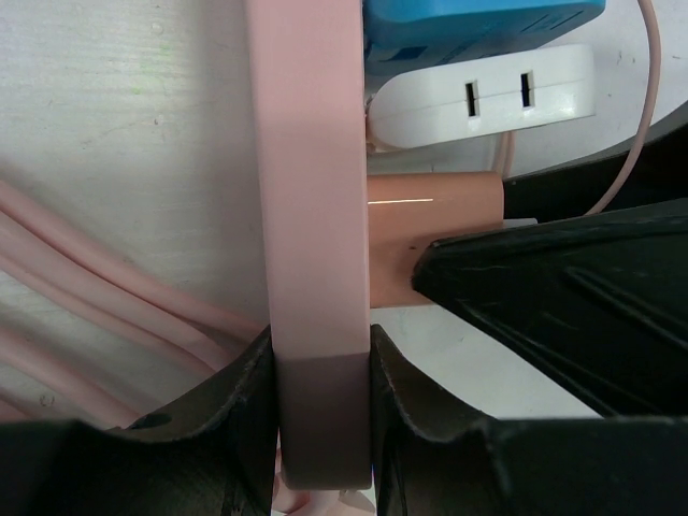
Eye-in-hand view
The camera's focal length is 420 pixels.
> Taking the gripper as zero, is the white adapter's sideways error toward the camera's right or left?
Right.
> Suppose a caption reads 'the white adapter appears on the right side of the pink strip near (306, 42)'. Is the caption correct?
Yes.
